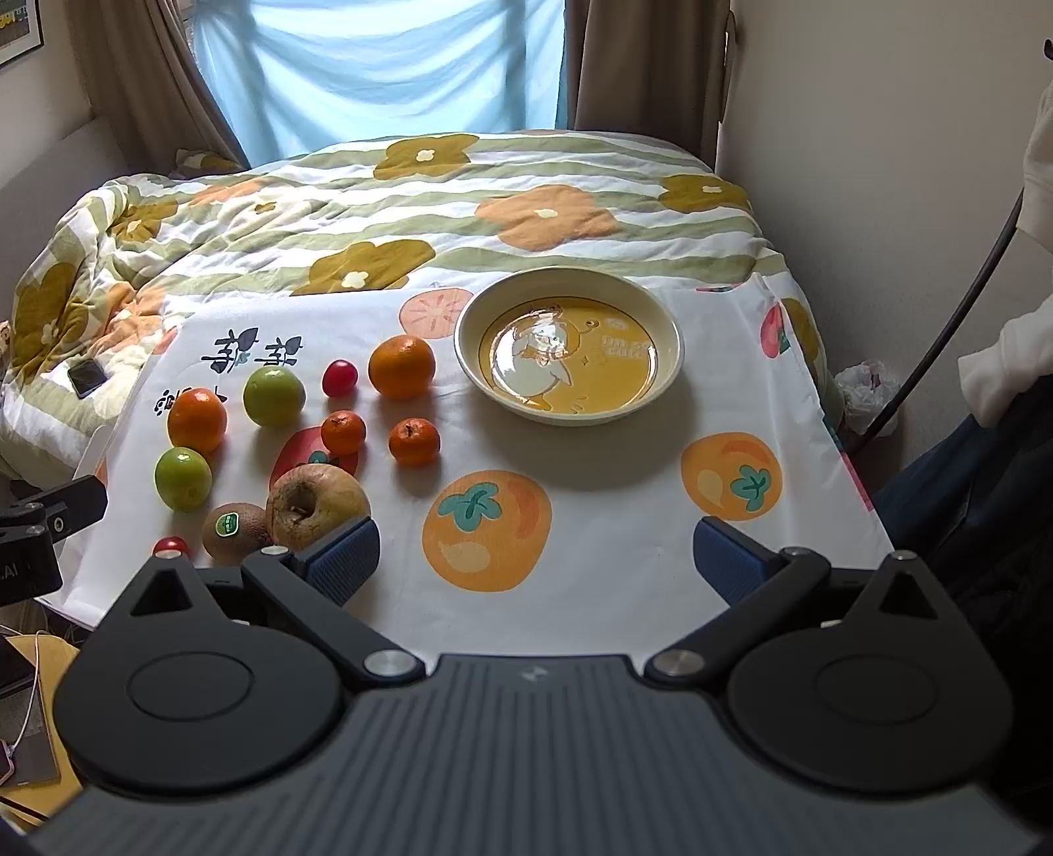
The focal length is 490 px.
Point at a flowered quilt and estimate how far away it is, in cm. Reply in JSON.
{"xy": [451, 209], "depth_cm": 99.0}
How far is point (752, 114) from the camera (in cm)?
112.0
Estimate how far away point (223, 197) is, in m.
1.053
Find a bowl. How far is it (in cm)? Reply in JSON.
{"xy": [565, 346], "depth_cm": 45.2}
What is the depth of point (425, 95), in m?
1.412
